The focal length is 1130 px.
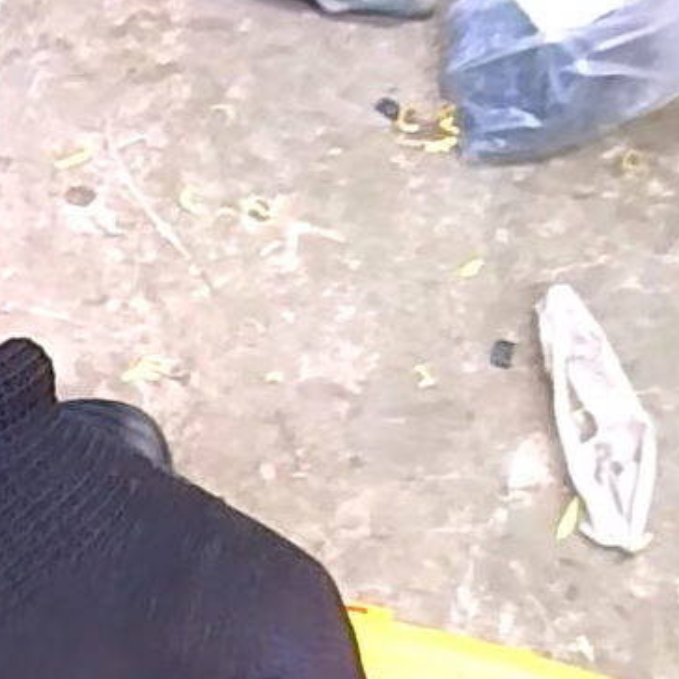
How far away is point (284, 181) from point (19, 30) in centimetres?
21.6

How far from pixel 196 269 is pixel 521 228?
0.702 feet

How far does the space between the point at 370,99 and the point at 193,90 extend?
0.120 metres

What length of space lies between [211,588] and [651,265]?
25.06 inches

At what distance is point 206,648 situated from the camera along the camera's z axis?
178 mm

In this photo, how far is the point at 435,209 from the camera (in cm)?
76.5

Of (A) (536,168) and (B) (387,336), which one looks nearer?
(B) (387,336)

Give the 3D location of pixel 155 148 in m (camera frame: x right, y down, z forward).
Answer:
(-0.123, -0.126, 0.757)

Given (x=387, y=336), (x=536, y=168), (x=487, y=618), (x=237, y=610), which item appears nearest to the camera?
(x=237, y=610)

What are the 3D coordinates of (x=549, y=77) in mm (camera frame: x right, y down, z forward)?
(129, -163, 760)

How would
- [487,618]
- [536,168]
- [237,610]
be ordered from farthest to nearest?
[536,168], [487,618], [237,610]

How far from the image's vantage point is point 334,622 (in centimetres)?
20.8

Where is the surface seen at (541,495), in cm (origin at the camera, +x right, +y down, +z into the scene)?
(11.7, 9.3, 68.5)

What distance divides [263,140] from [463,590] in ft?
1.061

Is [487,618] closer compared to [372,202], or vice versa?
[487,618]

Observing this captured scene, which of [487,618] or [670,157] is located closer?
[487,618]

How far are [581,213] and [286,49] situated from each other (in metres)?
0.227

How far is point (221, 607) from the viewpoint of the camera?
0.183 metres

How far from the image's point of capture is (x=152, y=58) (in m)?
0.792

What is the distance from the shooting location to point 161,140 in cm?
76.0

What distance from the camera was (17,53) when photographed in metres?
0.775

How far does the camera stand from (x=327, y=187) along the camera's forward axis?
0.761 metres

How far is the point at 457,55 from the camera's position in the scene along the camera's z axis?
2.622ft
